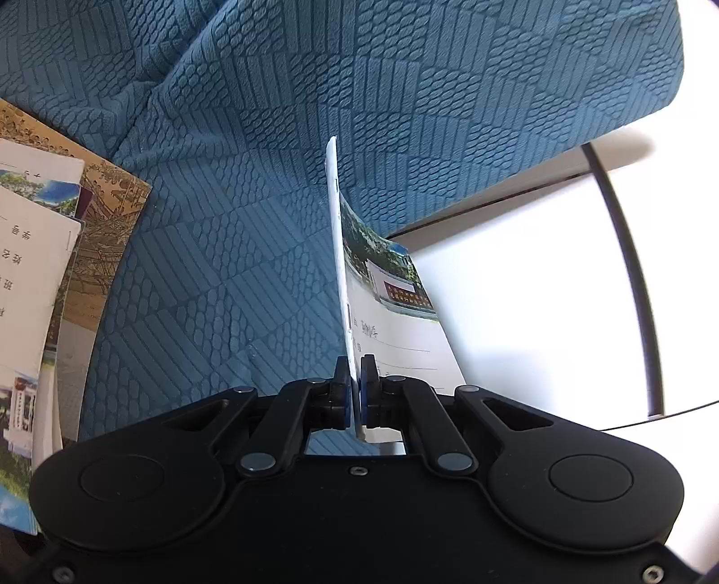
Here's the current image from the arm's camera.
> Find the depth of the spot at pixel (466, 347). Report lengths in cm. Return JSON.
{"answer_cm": 46.9}
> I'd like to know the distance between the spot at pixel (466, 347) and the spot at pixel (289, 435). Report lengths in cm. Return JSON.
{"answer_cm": 44.3}
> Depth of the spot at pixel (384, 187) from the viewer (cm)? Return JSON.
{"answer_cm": 42.2}
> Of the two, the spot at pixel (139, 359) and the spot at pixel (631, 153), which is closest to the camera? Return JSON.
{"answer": "spot at pixel (139, 359)"}
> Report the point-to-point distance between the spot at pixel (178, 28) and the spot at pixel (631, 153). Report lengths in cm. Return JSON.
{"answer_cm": 61.9}
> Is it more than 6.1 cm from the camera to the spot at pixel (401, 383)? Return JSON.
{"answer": true}
